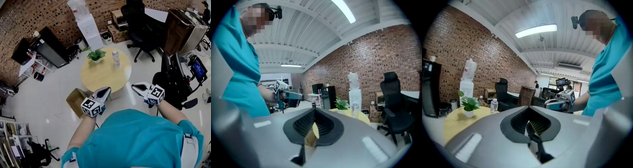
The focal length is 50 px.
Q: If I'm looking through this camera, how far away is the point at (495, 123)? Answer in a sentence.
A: The point at (495, 123) appears at a camera distance of 4.5 cm.
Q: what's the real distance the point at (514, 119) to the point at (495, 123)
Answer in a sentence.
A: The direct distance between the point at (514, 119) and the point at (495, 123) works out to 2.8 cm.
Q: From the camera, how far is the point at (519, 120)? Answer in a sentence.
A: In camera coordinates, the point at (519, 120) has a depth of 7.5 cm.
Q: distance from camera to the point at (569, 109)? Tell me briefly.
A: The depth of the point at (569, 109) is 18.6 cm.
